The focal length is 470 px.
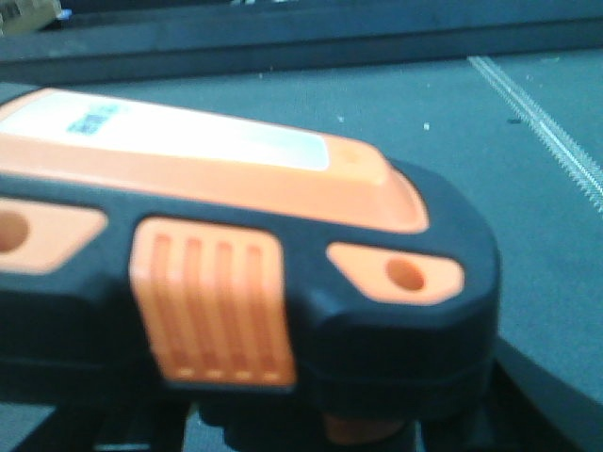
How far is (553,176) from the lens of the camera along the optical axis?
1.321ft

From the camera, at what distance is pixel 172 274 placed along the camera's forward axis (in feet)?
0.191

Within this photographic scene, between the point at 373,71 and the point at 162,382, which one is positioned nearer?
the point at 162,382

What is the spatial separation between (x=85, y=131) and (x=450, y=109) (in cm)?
51.2

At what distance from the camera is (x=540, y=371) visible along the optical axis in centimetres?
7.9

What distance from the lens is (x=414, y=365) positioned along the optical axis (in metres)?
0.061

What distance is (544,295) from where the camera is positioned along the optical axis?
0.972 feet

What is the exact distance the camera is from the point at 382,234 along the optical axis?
0.224 ft

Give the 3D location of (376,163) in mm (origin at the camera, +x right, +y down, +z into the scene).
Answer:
(14, -9, 84)

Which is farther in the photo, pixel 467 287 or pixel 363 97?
pixel 363 97

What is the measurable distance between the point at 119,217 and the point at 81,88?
725mm

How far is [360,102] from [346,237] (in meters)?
0.528

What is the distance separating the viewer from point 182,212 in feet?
0.210

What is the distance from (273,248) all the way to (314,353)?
0.58 inches

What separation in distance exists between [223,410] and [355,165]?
4.4 centimetres

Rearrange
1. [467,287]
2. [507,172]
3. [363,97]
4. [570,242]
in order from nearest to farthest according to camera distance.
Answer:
[467,287]
[570,242]
[507,172]
[363,97]

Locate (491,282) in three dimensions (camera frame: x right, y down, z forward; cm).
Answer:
(2.6, 1.0, 6.3)

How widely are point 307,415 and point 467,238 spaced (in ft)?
0.128

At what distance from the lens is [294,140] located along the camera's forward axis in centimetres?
8.9

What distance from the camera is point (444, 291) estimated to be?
61 mm

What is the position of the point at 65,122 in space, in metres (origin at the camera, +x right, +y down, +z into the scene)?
(-0.038, -0.015, 0.078)

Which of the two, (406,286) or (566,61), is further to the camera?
(566,61)

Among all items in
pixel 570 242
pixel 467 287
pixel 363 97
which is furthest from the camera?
pixel 363 97
